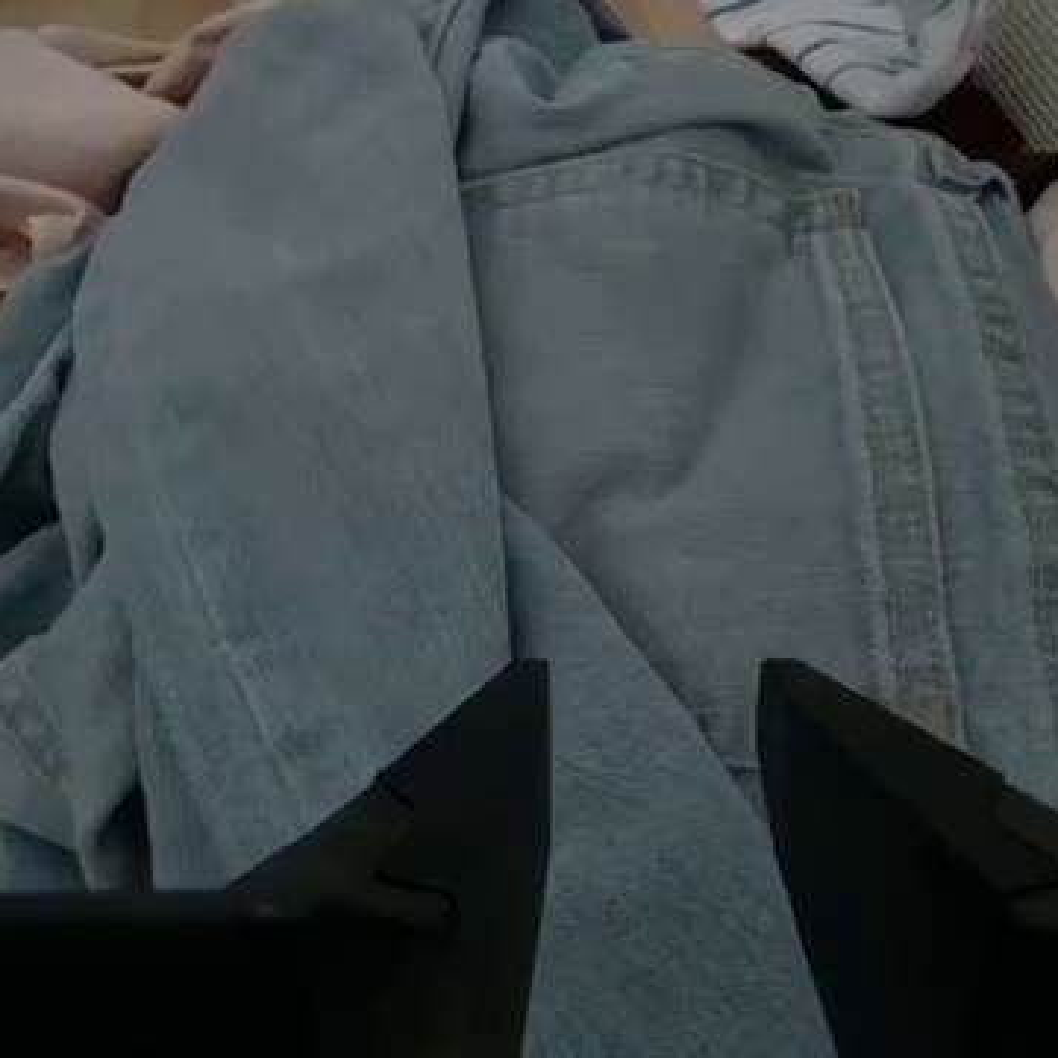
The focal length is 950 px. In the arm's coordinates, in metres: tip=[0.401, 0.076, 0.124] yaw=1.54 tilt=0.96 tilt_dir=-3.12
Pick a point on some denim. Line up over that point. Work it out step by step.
Denim: at (545, 357)
Spot straight below the gripper: (650, 845)
Error right in the picture ~ -0.018 m
Error up in the picture ~ 0.102 m
Picture right, in the arm's axes = (cos(yaw), sin(yaw)) = (cos(1.54), sin(1.54)) = (0.031, 1.000)
Picture up, in the arm's axes = (-sin(yaw), cos(yaw)) = (-1.000, 0.031)
Move = error right * picture right + error up * picture up = -0.018 * (0.031, 1.000) + 0.102 * (-1.000, 0.031) = (-0.103, -0.015) m
Goal = tip + move = (0.401, 0.076) + (-0.103, -0.015) = (0.298, 0.061) m
Length of the move = sqrt((-0.103)**2 + (-0.015)**2) = 0.104 m
Lined up to begin with (within 0.02 m)? 0.104 >= 0.02, so no
